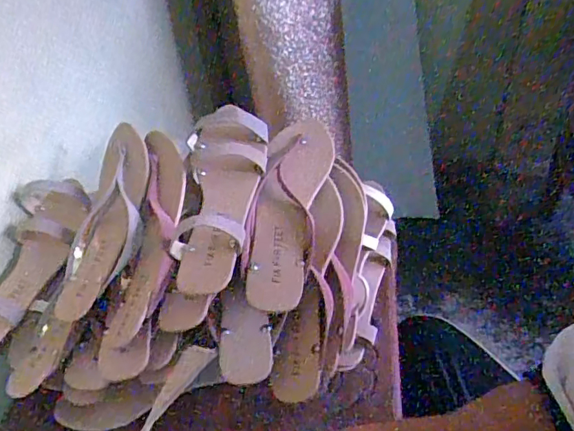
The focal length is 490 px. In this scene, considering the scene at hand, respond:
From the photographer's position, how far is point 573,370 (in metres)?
0.379

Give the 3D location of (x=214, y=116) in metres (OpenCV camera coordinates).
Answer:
(-0.081, -0.110, 0.547)

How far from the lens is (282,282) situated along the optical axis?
1.583 ft

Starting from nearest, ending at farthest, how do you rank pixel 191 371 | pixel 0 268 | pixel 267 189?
pixel 191 371 → pixel 267 189 → pixel 0 268

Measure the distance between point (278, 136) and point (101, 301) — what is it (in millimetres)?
257

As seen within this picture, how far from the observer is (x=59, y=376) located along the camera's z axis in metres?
0.481

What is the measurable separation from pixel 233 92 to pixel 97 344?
30.8cm

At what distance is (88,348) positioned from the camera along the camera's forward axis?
1.583 feet

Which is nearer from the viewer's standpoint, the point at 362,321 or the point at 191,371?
the point at 191,371

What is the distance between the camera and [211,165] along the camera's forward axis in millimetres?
530

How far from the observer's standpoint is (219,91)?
56.8 centimetres

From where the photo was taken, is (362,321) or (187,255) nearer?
(187,255)

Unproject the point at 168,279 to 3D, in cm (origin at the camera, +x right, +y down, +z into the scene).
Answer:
(-11.2, 6.1, 46.3)

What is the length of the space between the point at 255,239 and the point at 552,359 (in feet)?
0.914

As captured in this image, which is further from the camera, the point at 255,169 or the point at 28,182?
the point at 28,182

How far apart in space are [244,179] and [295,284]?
0.128 metres

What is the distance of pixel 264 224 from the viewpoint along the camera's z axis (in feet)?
1.627

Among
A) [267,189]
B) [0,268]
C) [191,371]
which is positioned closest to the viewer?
[191,371]

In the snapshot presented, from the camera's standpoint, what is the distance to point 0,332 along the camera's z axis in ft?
1.674

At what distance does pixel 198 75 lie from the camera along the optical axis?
0.546 meters

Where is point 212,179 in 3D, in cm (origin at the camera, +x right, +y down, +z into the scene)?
(-8.0, -3.9, 52.8)

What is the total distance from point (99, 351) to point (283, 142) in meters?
0.289

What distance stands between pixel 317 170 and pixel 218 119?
0.125 meters
